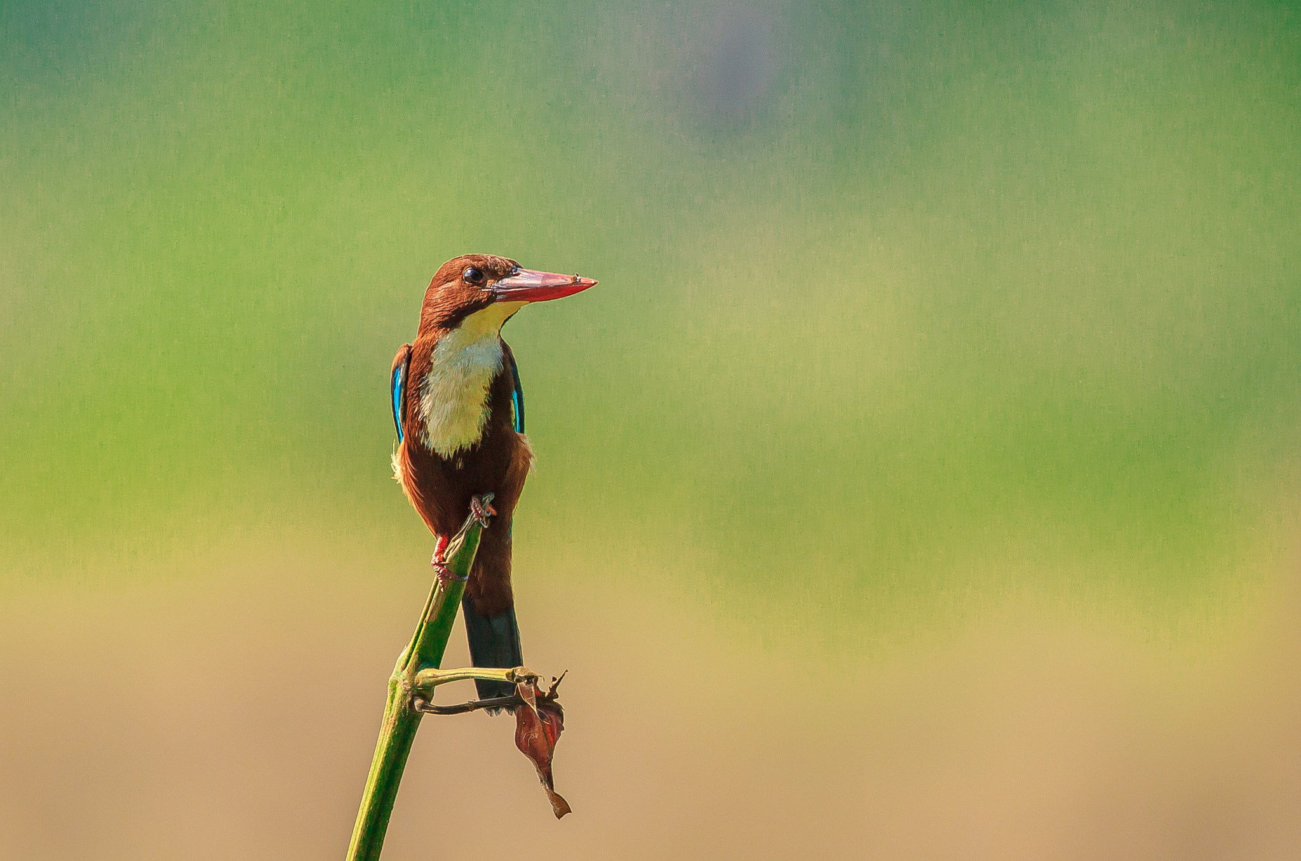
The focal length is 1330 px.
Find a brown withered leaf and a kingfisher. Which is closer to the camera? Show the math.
Brown withered leaf: at (541, 736), depth ≈ 60.9 cm
Kingfisher: at (472, 429), depth ≈ 75.9 cm
Depths: 60.9 < 75.9
Answer: brown withered leaf
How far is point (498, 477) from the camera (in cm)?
76.9
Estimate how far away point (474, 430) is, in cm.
75.9
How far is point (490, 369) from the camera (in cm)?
76.2
